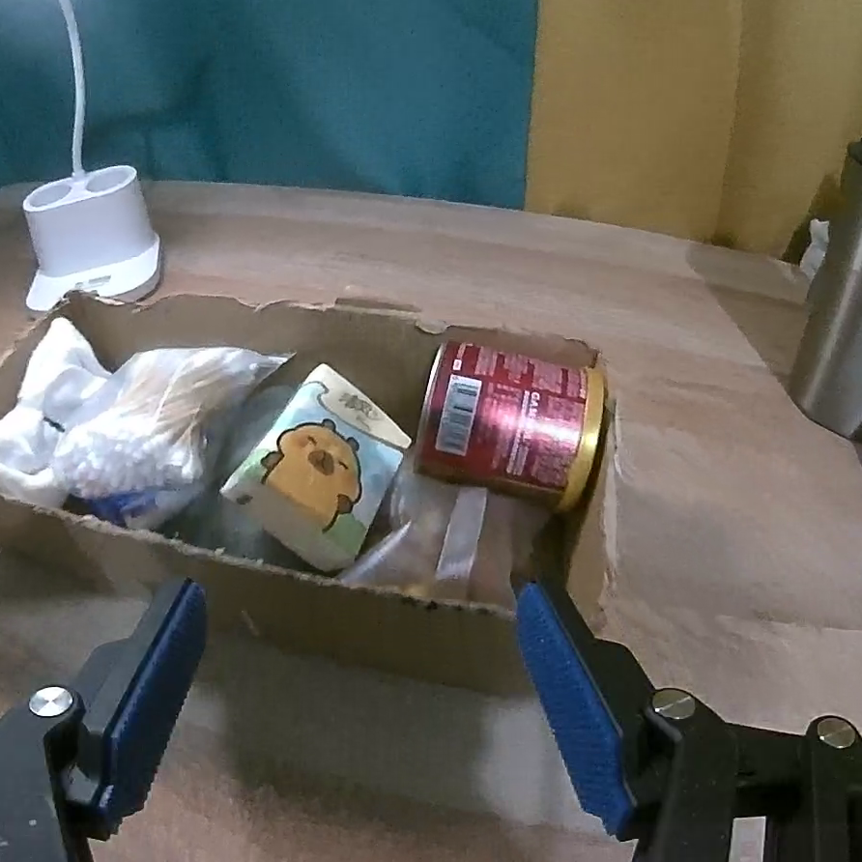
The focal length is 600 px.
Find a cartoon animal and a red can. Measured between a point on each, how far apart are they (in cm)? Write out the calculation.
Cartoon animal: pixel (312, 464), depth: about 19.5 cm
Red can: pixel (505, 420), depth: about 19.8 cm
Gap in the image plane: about 6.6 cm
Depth gap = 19.8 - 19.5 = 0.3 cm
Distance = sqrt(gap in the image plane^2 + depth gap^2) = sqrt(6.6^2 + 0.3^2) = 6.6 cm
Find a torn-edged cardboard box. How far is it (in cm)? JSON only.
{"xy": [452, 643], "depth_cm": 16.6}
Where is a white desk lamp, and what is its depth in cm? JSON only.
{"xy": [114, 246], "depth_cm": 39.7}
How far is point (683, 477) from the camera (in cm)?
25.9
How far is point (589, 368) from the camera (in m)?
0.21
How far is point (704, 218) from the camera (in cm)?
40.8
